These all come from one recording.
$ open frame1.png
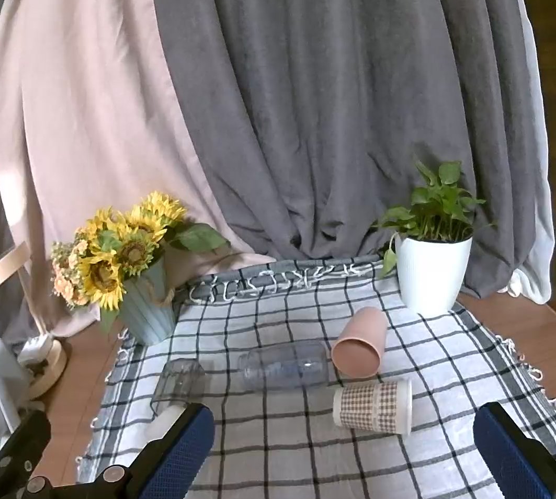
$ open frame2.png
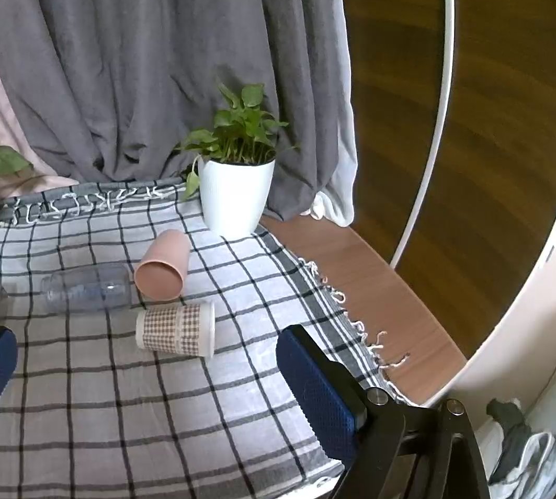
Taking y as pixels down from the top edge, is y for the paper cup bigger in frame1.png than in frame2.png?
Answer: Yes
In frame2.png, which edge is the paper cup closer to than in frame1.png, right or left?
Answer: Left
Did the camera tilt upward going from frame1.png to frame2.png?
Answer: No
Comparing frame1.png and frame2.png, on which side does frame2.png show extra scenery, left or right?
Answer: Right
